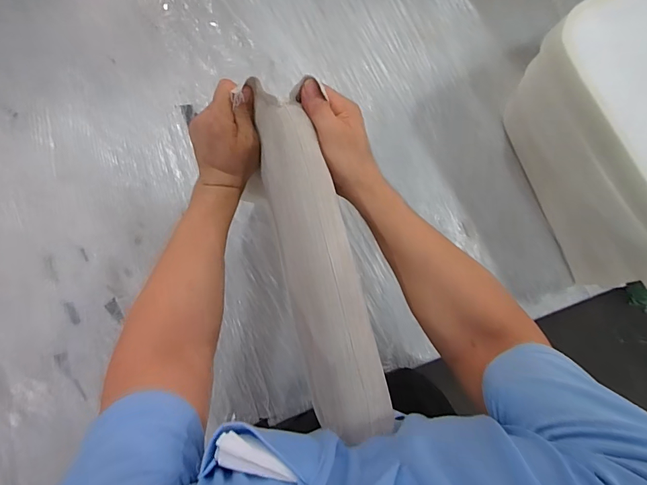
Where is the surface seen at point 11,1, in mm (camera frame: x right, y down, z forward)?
(-681, -527, 872)

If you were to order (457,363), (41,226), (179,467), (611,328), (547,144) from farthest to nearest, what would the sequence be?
1. (611,328)
2. (41,226)
3. (547,144)
4. (457,363)
5. (179,467)

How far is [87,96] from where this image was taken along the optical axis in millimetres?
863

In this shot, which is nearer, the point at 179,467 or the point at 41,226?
the point at 179,467

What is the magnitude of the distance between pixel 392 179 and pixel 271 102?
466mm

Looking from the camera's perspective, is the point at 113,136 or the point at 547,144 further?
the point at 113,136

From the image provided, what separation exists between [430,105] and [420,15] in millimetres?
205

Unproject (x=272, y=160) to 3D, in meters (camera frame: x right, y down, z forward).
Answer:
(-0.059, -0.094, 0.463)

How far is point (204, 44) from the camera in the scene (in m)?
0.877

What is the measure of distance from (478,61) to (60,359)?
1.074 metres

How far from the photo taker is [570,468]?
24.0 cm

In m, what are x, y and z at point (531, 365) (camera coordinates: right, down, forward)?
(0.177, 0.105, 0.348)

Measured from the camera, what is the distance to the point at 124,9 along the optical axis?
0.884 metres

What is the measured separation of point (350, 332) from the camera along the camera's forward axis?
0.388 m

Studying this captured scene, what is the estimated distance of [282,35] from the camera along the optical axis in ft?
2.902

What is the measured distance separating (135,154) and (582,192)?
866mm

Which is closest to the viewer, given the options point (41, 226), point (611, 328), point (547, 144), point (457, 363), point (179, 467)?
point (179, 467)

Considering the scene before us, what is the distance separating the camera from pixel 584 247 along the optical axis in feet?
2.510

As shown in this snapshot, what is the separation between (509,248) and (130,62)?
905 mm

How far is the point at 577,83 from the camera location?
1.964ft

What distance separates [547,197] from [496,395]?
59.4 centimetres

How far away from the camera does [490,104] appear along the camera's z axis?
0.881 m

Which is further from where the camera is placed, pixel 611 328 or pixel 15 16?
pixel 611 328
